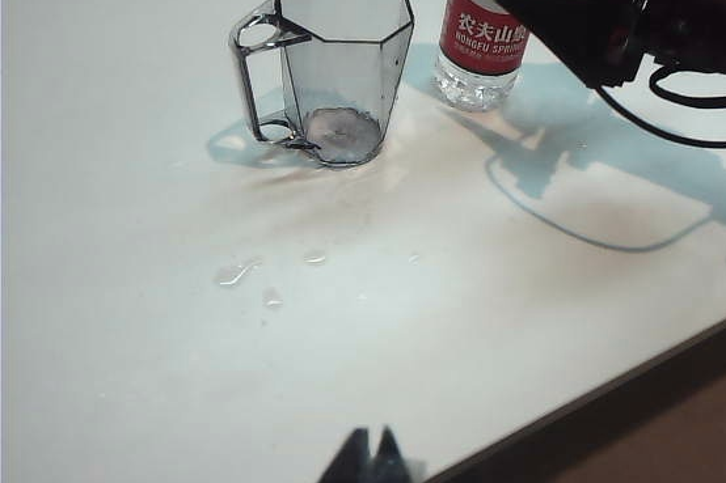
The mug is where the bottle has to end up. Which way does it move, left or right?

left

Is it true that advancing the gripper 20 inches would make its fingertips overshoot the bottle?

yes

